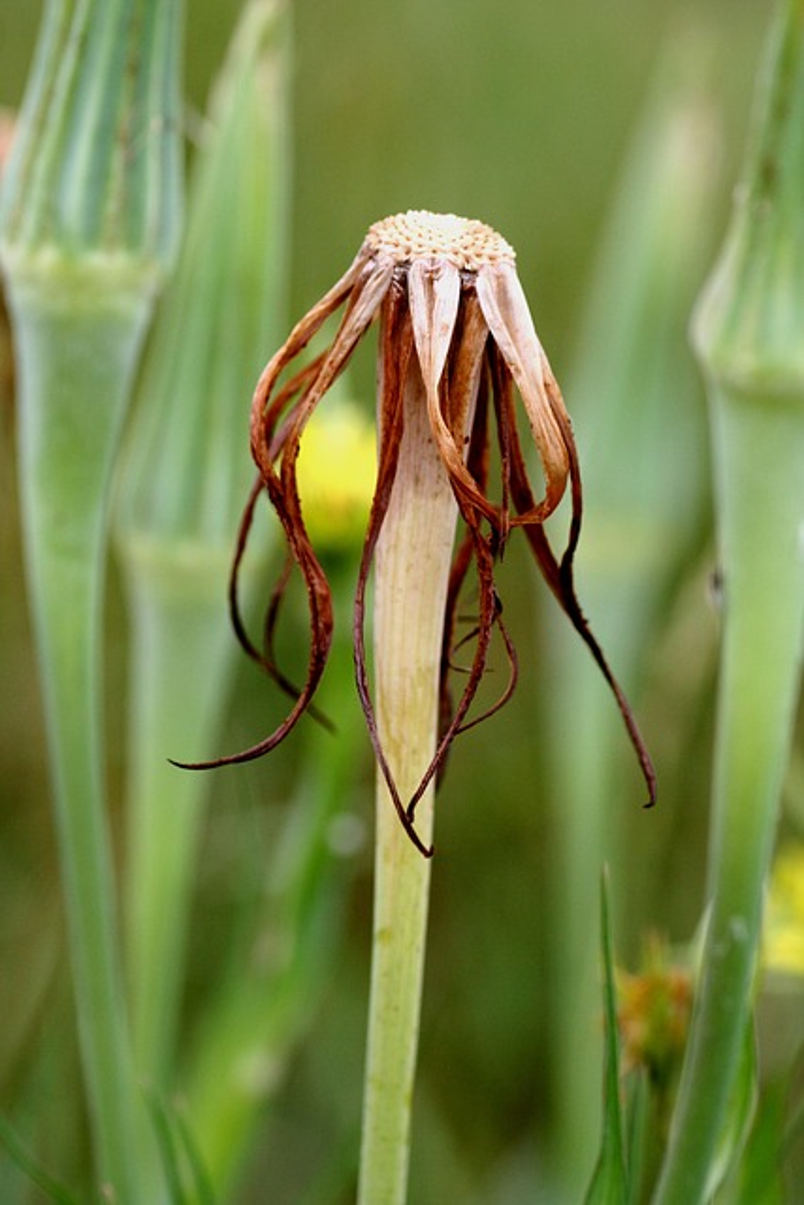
How long does the dried flower head at (467,398) measure from end to end in inches? -> 2.0
The pale yellow seed disc, length end to end in inches? -> 0.5
Distance of the yellow-green stem at (411,757) from the lens in inches? -> 8.4
what is distance between the dried flower head at (467,398) and the yellow-green stem at (411,757)
Answer in inches. -> 1.3
Okay, the blurred yellow flower at (654,1013) versus the pale yellow seed disc: which one's closer to the camera? -> pale yellow seed disc
